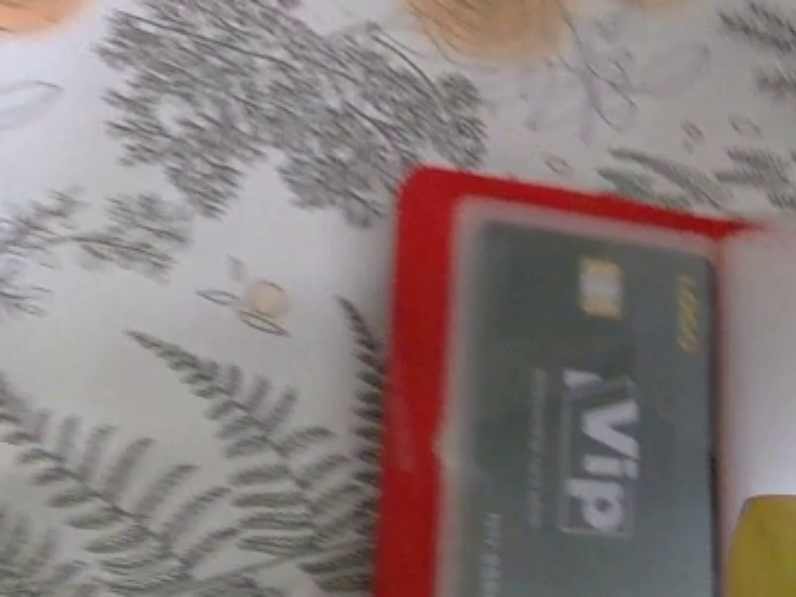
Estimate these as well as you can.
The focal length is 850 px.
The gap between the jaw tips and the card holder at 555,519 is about 8.2 cm.
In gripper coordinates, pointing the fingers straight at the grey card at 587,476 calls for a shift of 5.3 cm to the right and 4.0 cm down.
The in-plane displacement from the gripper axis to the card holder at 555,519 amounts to 4.6 cm to the right and 4.5 cm down.
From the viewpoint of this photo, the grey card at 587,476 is 16.2 cm away.
